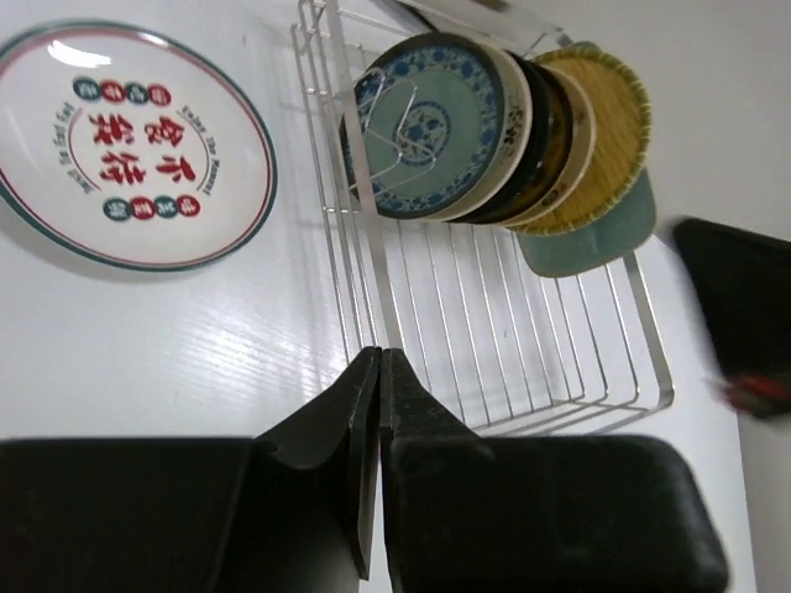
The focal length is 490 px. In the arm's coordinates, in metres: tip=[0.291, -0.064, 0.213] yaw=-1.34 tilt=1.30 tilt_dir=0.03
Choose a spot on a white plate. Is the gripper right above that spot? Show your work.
White plate: pixel (136, 150)
Spot straight below the gripper: (205, 419)
Gap right in the image ≈ -0.068 m
Gap up in the image ≈ 0.172 m
Image right, in the arm's axes = (cos(yaw), sin(yaw)) = (cos(-1.34), sin(-1.34)) = (0.229, -0.973)
Image up, in the arm's axes = (-sin(yaw), cos(yaw)) = (0.973, 0.229)
Move = gap right · image right + gap up · image up = -0.068 · (0.229, -0.973) + 0.172 · (0.973, 0.229) = (0.152, 0.106) m
Target = tip + move = (0.291, -0.064) + (0.152, 0.106) = (0.443, 0.042) m
Distance to move = √(0.152² + 0.106²) = 0.185 m
Lined up (within 0.02 m)? 0.185 ≥ 0.02, so no
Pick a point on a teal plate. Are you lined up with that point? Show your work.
Teal plate: pixel (427, 124)
Spot straight below the gripper: (205, 419)
Gap right in the image ≈ 0.122 m
Gap up in the image ≈ 0.231 m
Image right, in the arm's axes = (cos(yaw), sin(yaw)) = (cos(-1.34), sin(-1.34)) = (0.229, -0.973)
Image up, in the arm's axes = (-sin(yaw), cos(yaw)) = (0.973, 0.229)
Move = gap right · image right + gap up · image up = 0.122 · (0.229, -0.973) + 0.231 · (0.973, 0.229) = (0.253, -0.066) m
Target = tip + move = (0.291, -0.064) + (0.253, -0.066) = (0.544, -0.130) m
Distance to move = √(0.253² + (-0.066)²) = 0.261 m
Lined up (within 0.02 m)? 0.261 ≥ 0.02, so no
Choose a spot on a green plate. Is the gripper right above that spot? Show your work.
Green plate: pixel (593, 227)
Spot straight below the gripper: (205, 419)
Gap right in the image ≈ 0.304 m
Gap up in the image ≈ 0.183 m
Image right, in the arm's axes = (cos(yaw), sin(yaw)) = (cos(-1.34), sin(-1.34)) = (0.229, -0.973)
Image up, in the arm's axes = (-sin(yaw), cos(yaw)) = (0.973, 0.229)
Move = gap right · image right + gap up · image up = 0.304 · (0.229, -0.973) + 0.183 · (0.973, 0.229) = (0.248, -0.254) m
Target = tip + move = (0.291, -0.064) + (0.248, -0.254) = (0.539, -0.318) m
Distance to move = √(0.248² + (-0.254)²) = 0.355 m
Lined up (within 0.02 m)? 0.355 ≥ 0.02, so no
